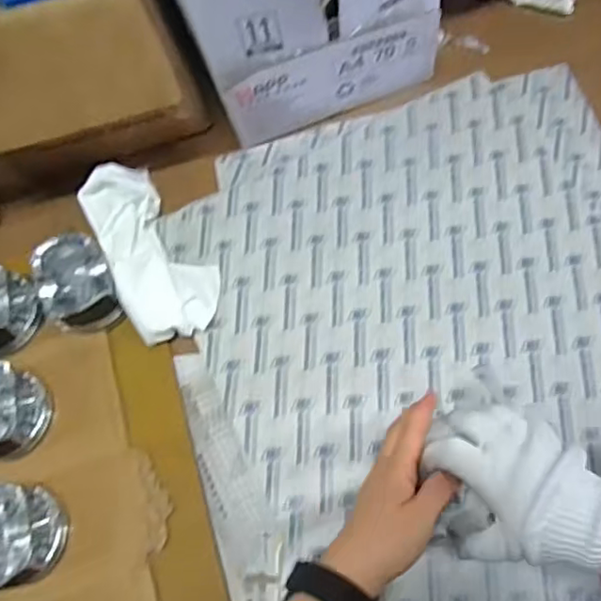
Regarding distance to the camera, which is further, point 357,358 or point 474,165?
point 474,165

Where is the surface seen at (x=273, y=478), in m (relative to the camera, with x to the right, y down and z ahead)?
(-0.019, 0.153, 0.503)

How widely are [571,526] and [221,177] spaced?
18.87 inches

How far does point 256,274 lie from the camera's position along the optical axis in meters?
0.586

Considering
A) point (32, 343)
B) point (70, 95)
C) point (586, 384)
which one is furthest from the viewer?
point (32, 343)

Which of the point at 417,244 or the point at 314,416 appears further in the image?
the point at 417,244

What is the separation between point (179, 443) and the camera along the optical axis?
54.2 centimetres

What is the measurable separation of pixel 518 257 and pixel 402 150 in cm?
17.0

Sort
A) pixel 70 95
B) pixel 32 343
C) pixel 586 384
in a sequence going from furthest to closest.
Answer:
pixel 32 343 > pixel 70 95 > pixel 586 384

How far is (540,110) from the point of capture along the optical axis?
60.1 centimetres

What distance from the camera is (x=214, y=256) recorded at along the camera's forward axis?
0.602m

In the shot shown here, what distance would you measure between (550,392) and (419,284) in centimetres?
15.7

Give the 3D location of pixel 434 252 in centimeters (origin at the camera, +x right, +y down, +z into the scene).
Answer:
(13.5, -4.6, 56.0)

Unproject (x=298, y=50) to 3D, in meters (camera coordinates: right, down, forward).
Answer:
(0.004, -0.224, 0.545)

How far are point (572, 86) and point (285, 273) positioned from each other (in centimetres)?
37.2

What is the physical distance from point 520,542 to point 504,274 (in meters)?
0.264

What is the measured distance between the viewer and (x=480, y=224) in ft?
1.845

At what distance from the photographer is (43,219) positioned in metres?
0.656

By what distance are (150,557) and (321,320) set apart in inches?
9.79

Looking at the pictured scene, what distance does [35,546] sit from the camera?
1.632 ft

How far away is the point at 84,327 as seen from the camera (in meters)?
0.605

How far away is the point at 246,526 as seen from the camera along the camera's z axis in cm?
50.0

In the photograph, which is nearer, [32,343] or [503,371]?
[503,371]
